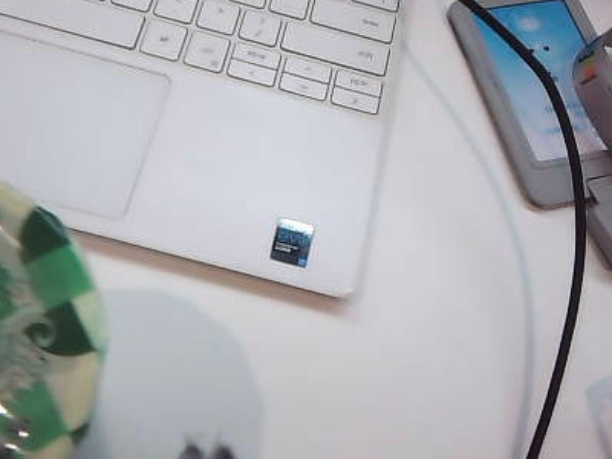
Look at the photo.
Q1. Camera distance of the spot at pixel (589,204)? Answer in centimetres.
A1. about 29.8 cm

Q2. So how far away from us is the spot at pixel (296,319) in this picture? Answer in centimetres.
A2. about 26.2 cm

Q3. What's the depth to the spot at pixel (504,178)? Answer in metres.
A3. about 0.300 m

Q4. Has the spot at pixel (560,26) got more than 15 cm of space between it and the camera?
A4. yep

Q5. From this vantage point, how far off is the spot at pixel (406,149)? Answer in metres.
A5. about 0.297 m

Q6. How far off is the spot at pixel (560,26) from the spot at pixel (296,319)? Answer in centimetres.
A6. about 19.1 cm

